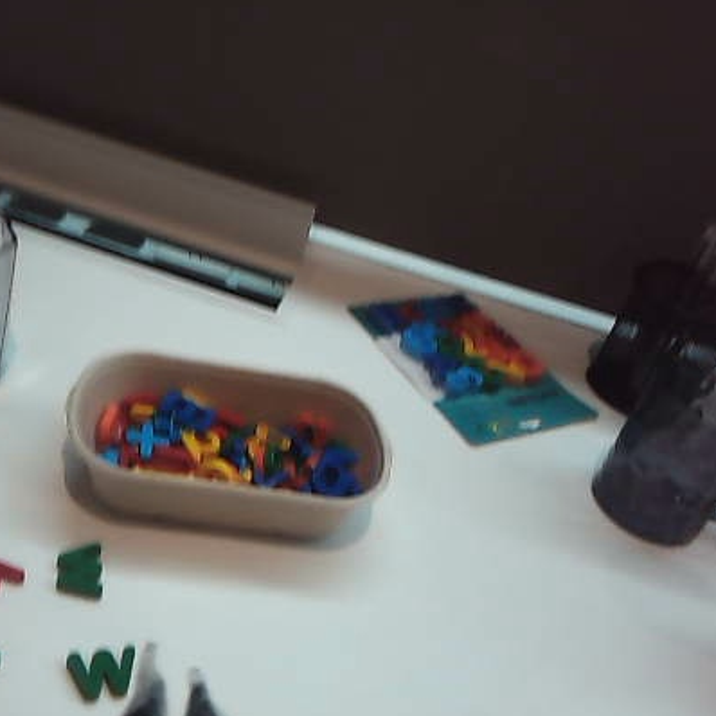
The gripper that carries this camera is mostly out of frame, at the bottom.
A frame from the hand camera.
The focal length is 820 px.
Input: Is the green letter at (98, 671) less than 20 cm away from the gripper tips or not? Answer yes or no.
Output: no
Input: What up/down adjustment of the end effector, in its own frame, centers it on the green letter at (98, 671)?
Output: down 23.9 cm
